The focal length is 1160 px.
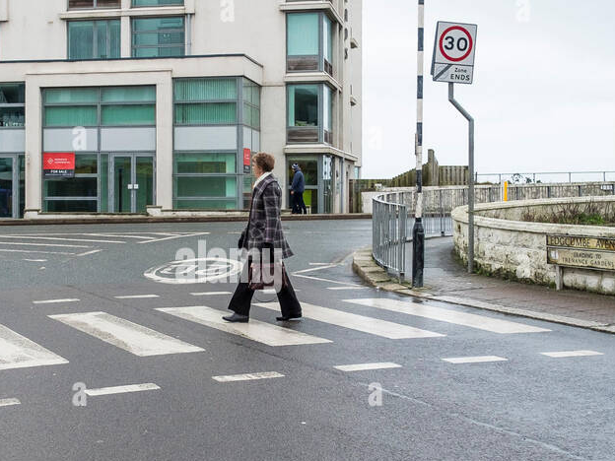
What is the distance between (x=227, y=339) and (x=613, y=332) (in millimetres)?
4006

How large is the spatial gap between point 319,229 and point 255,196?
1850 cm

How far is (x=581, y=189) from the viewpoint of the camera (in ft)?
143

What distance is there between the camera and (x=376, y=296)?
50.8 ft

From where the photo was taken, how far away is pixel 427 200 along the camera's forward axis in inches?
1429

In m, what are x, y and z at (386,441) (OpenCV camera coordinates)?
(0.49, 1.30, 7.12)

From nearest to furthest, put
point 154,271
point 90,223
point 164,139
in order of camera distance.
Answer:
point 154,271 < point 90,223 < point 164,139

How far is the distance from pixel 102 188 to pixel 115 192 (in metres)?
0.63

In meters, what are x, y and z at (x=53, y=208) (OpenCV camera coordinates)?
(-10.68, -0.95, 48.39)

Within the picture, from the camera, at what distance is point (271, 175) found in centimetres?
1304

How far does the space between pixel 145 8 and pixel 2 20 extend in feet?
22.5

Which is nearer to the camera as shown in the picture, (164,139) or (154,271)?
(154,271)

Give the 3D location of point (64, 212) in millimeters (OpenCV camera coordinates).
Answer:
(-10176, -778, 48192)

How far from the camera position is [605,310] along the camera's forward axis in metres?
13.7

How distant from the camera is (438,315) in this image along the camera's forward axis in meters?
13.6

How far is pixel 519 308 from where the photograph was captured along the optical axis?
14.0 metres

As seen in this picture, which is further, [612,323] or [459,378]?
[612,323]

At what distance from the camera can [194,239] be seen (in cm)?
2645

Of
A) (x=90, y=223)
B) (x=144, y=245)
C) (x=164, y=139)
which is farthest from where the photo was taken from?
(x=164, y=139)

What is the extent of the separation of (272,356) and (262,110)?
41.4 m

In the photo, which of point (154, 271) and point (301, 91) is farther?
point (301, 91)

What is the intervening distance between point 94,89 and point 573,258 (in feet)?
118

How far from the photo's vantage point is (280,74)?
51498 millimetres
